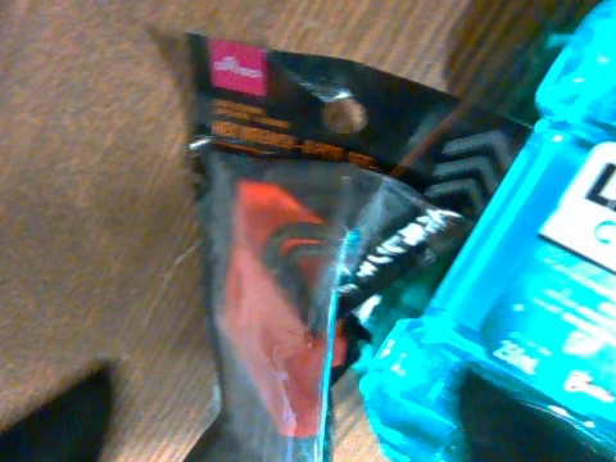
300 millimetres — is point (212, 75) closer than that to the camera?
Yep.
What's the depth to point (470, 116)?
123 millimetres.
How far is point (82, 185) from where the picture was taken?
121 millimetres.
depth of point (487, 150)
125 millimetres.
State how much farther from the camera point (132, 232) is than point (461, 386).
36 millimetres.
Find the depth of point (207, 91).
117 millimetres.
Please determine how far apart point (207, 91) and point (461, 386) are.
99 millimetres.
